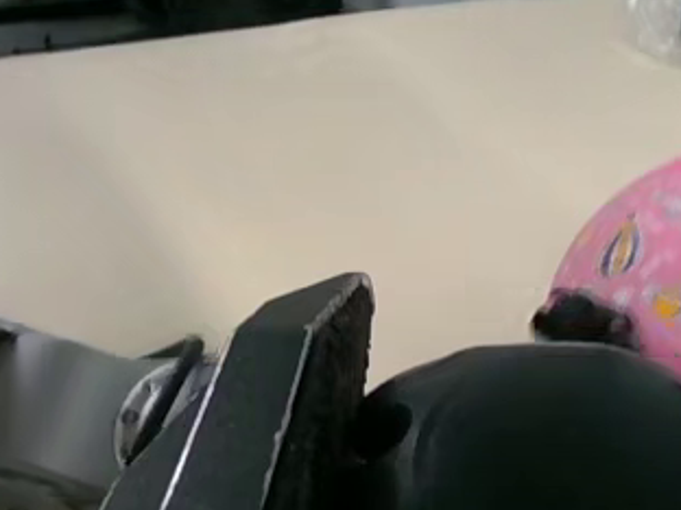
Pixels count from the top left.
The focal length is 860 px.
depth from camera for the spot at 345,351 That's 8.5 centimeters.
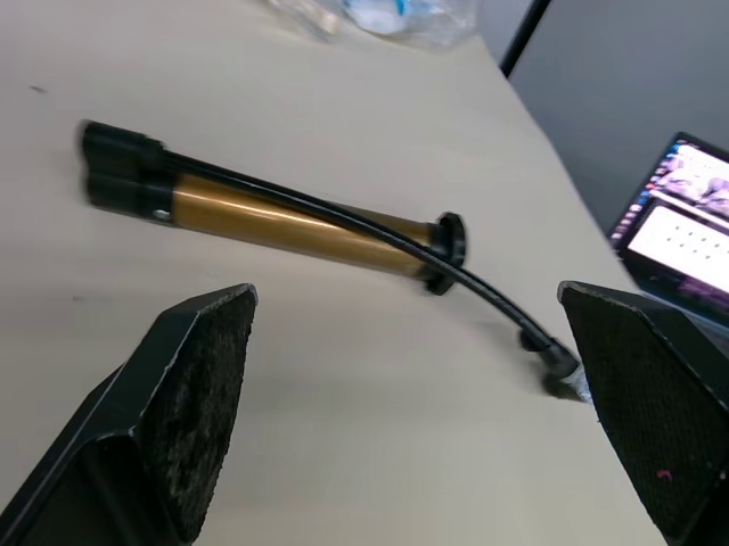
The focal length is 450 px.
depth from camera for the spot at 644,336 That's 7.2 centimeters.
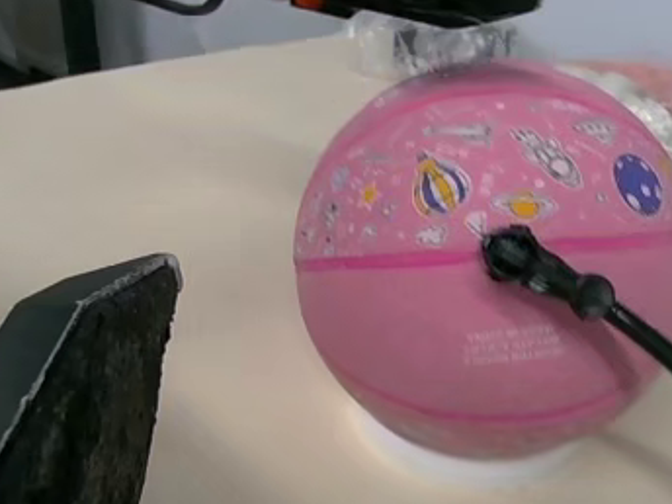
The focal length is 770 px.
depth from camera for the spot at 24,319 That's 7.3 centimeters.
